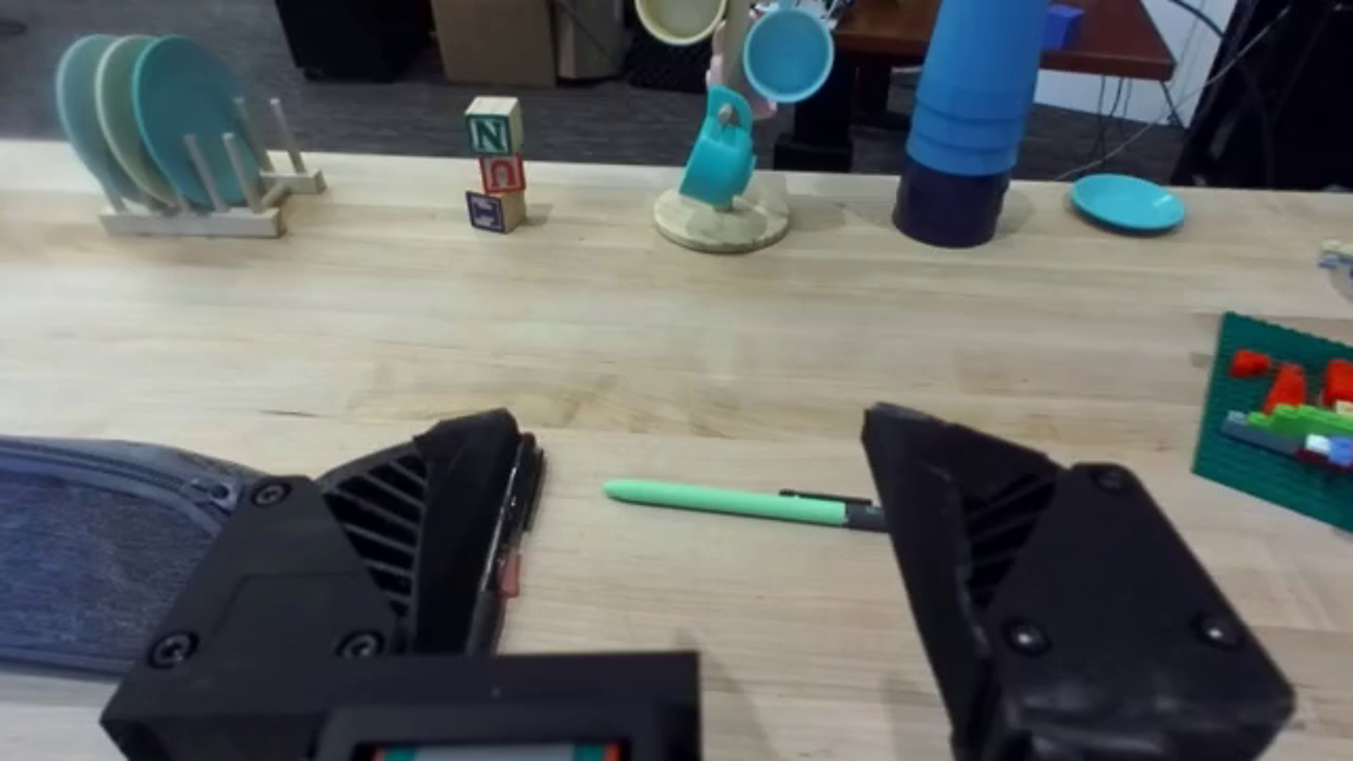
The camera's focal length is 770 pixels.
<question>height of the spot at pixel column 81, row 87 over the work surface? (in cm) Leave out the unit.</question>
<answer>10.2</answer>
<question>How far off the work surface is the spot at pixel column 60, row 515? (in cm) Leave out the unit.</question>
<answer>7.2</answer>
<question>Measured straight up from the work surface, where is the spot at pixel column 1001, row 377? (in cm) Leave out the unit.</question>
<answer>0.0</answer>
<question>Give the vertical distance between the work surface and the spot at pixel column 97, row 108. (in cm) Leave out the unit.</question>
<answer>9.3</answer>
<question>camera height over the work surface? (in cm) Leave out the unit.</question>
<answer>28.7</answer>
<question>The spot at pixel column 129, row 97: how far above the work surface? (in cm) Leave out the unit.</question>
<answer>9.6</answer>
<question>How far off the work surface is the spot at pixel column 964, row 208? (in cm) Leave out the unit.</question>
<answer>2.9</answer>
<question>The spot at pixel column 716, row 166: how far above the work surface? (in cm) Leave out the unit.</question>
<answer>6.9</answer>
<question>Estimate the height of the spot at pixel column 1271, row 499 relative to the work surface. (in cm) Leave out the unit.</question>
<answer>0.0</answer>
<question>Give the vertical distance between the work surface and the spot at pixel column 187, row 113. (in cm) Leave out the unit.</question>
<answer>7.8</answer>
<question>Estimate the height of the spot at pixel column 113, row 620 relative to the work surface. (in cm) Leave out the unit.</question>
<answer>3.5</answer>
